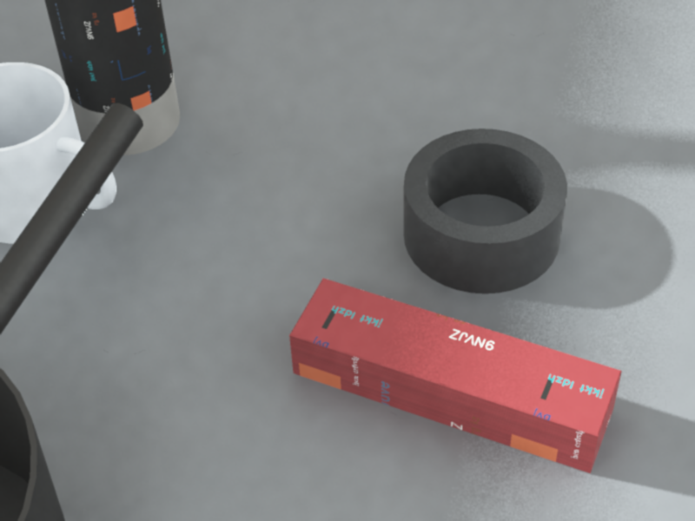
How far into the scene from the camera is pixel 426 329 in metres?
0.74

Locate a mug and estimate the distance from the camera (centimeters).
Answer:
[42, 154], 80.5 centimeters

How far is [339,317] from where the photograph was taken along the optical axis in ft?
2.46

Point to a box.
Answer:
(456, 373)

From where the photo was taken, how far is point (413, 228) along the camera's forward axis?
80.7 cm

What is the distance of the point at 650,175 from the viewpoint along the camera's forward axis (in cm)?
87.7

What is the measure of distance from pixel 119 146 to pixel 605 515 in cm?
34.3

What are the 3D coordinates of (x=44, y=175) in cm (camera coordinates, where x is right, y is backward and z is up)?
(-19.7, -81.7, 5.5)

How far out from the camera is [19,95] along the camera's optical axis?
865 millimetres

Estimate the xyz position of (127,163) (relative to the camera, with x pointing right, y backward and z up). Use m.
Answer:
(-0.158, -0.900, 0.069)

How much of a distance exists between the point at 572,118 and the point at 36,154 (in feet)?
1.26

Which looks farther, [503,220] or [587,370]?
[503,220]

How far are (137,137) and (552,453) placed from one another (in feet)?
1.24

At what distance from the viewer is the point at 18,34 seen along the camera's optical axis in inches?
39.53

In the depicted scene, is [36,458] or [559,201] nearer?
[36,458]

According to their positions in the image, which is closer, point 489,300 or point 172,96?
point 489,300

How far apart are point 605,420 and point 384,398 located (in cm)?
13.0

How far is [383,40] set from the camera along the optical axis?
0.98 metres

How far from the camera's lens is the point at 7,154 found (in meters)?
0.79
